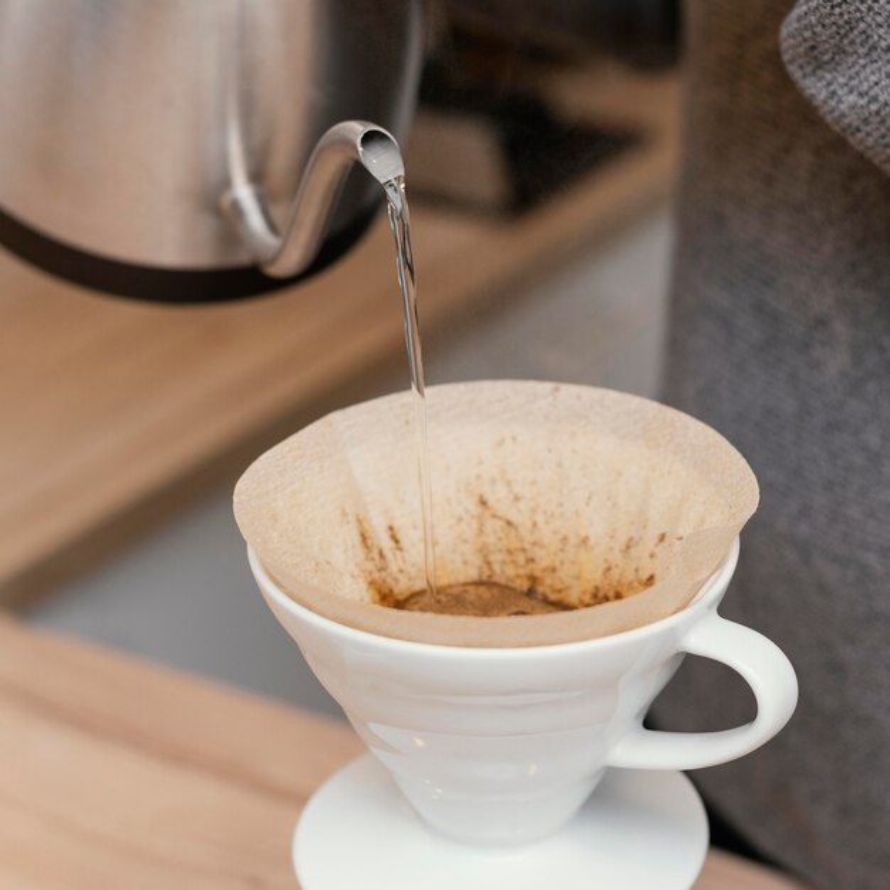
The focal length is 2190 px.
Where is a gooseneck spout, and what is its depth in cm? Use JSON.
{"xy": [310, 196], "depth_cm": 59.1}
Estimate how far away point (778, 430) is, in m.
0.74
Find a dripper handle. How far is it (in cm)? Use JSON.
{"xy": [727, 741], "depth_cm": 49.0}
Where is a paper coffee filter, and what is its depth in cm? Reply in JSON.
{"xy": [499, 509], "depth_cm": 53.9}
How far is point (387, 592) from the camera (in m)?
0.53
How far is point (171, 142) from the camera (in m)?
0.63
